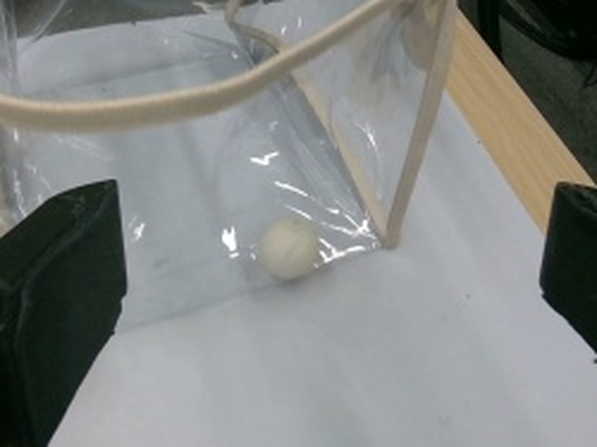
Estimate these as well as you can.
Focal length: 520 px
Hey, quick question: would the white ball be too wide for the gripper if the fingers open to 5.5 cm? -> No
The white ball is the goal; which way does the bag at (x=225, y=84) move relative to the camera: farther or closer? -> farther
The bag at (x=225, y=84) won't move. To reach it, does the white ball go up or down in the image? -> up
